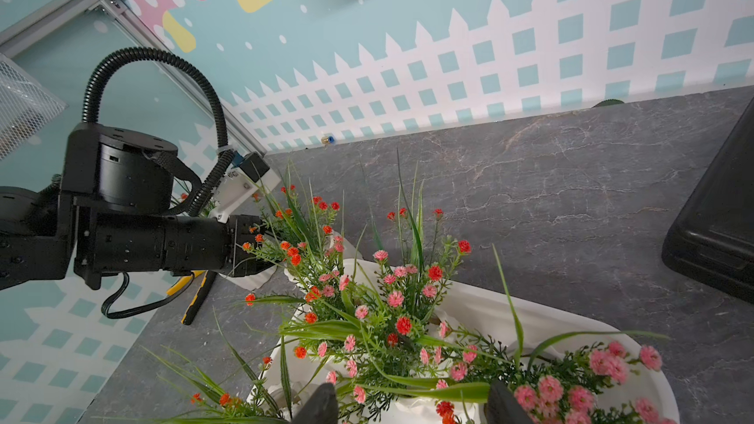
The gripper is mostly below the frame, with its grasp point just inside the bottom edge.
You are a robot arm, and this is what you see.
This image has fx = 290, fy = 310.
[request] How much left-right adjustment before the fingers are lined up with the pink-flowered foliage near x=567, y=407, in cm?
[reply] right by 7.0 cm
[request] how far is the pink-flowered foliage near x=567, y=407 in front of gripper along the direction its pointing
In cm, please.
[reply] approx. 2.6 cm
